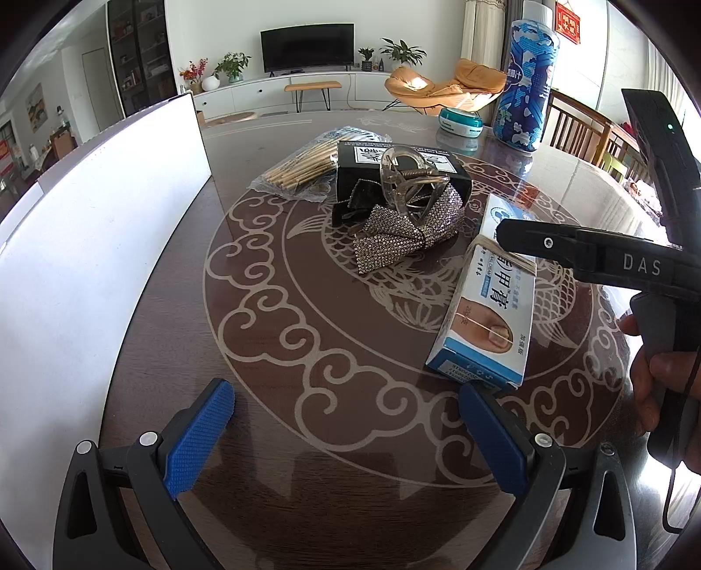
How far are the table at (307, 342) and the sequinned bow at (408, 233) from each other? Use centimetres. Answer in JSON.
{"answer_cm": 8.3}

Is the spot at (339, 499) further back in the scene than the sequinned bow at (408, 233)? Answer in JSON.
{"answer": false}

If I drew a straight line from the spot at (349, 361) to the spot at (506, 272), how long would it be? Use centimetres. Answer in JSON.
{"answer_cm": 9.7}

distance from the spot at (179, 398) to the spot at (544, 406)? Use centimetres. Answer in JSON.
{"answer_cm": 18.9}

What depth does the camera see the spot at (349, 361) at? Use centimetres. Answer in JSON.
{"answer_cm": 12.6}

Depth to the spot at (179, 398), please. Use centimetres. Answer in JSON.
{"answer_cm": 11.2}

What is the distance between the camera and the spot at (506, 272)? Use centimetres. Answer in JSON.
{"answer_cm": 12.7}

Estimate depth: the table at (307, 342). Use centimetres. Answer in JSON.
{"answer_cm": 13.2}

